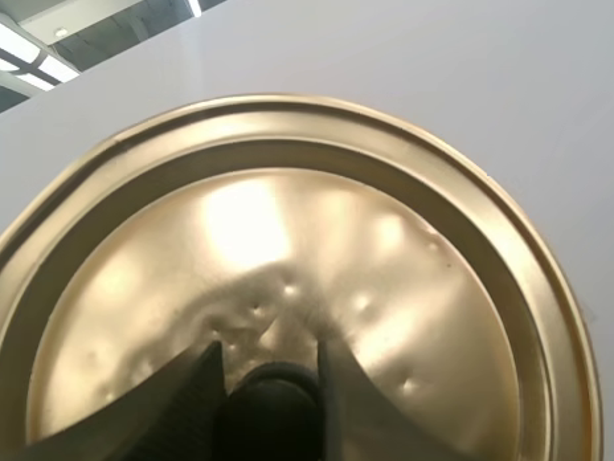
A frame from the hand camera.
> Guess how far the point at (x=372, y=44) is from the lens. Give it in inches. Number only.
11.0
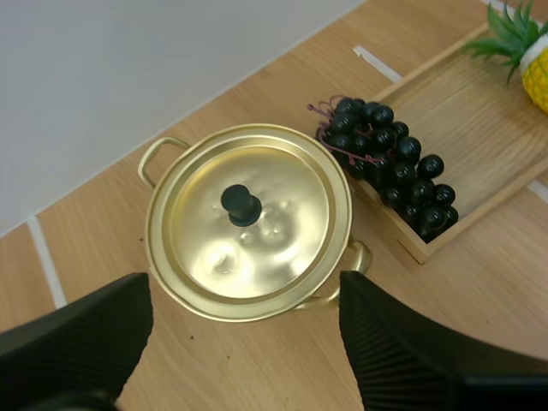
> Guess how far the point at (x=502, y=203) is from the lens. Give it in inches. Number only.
12.2
